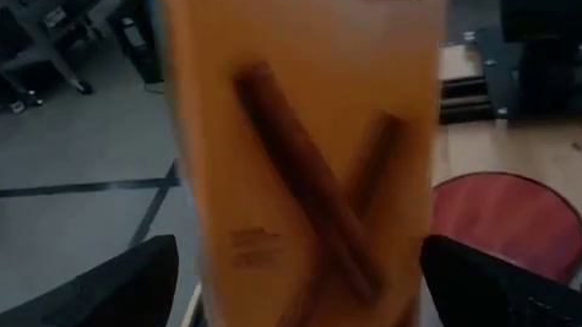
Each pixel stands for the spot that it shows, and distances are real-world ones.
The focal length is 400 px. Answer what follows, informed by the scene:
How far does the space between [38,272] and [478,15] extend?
2660 mm

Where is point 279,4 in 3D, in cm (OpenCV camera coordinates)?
(-0.2, -3.3, 8.3)

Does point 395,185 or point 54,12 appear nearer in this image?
point 395,185

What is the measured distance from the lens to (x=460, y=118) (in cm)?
52.4

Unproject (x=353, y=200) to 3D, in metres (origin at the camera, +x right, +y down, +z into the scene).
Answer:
(0.015, 0.009, 0.098)

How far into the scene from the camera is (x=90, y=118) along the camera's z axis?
112.44 inches

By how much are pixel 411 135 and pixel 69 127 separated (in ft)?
10.522

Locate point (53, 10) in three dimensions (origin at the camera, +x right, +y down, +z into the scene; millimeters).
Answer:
(-1965, -1266, 3249)

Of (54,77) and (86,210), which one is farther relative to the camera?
(54,77)

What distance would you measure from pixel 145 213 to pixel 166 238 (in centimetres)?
194.3

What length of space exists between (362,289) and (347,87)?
0.053 metres

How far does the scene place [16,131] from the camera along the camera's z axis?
306.2 cm

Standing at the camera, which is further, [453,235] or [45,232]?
[45,232]

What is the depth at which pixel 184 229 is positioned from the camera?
1740 mm

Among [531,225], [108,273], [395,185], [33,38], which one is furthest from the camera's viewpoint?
[33,38]

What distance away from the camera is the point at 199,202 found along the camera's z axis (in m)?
0.092

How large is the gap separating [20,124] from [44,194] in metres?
1.208

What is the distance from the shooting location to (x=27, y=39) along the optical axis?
3230mm

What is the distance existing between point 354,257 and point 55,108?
3.637 meters

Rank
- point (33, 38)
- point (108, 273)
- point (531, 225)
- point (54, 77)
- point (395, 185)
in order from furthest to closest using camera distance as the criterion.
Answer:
point (54, 77) → point (33, 38) → point (531, 225) → point (395, 185) → point (108, 273)

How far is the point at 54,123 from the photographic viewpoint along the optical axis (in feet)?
9.722

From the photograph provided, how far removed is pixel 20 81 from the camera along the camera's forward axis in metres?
3.249

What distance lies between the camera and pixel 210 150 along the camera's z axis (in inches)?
3.46
